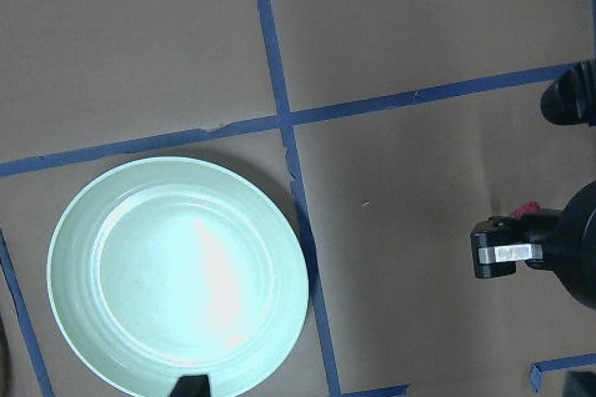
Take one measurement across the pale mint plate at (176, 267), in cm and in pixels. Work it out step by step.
Actual span ≈ 19.6 cm
Edge pixels: (48, 279), (307, 279)
Span in pixels = 307 - 48 = 259 px
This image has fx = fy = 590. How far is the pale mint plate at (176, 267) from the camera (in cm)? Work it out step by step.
Depth = focal length · actual span / span in pixels = 590 · 19.6 / 259 = 44.6 cm
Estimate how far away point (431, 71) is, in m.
0.429
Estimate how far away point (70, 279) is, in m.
0.448
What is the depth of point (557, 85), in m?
0.281
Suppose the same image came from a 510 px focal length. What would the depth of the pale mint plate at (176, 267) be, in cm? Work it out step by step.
Depth = focal length · actual span / span in pixels = 510 · 19.6 / 259 = 38.6 cm
